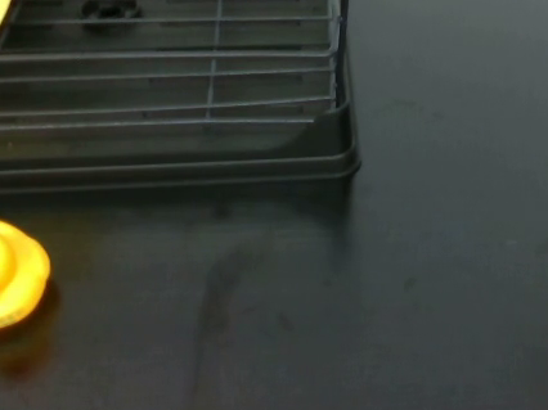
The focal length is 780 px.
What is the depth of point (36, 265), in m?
0.36
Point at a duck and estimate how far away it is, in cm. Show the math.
Location: (10, 267)
Edge pixels: (9, 224), (9, 325)
Apparent span = 325 - 224 = 101 px
Physical span ≈ 4.6 cm
Depth = focal length · physical span / apparent span = 780 · 4.6 / 101 = 35.5 cm
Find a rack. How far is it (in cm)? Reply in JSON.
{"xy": [167, 49], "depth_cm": 52.0}
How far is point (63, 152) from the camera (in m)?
0.44
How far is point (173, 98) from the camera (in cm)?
48.3
